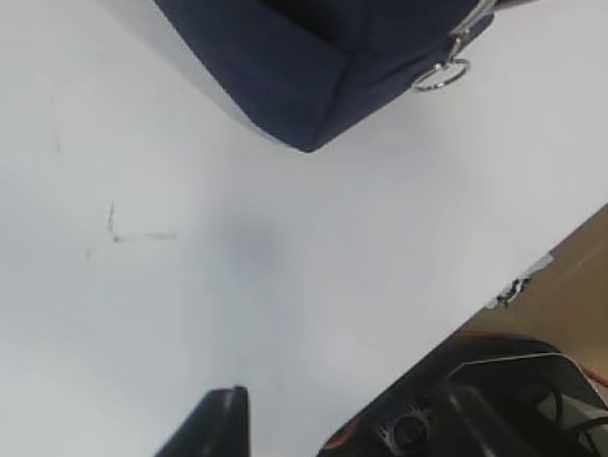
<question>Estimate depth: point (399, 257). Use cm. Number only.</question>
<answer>41.3</answer>
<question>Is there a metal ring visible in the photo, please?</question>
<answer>Yes, there is.</answer>
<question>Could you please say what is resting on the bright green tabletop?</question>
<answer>The tabletop is actually white rather than green, and a dark blue item is resting on it.</answer>
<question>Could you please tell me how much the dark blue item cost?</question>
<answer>Sorry, the photo can't show that.</answer>
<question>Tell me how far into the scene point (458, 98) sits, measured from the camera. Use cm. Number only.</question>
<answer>42.9</answer>
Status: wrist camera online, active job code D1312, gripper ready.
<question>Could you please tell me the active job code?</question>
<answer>The active job code is D1312.</answer>
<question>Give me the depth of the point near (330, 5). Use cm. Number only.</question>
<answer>26.3</answer>
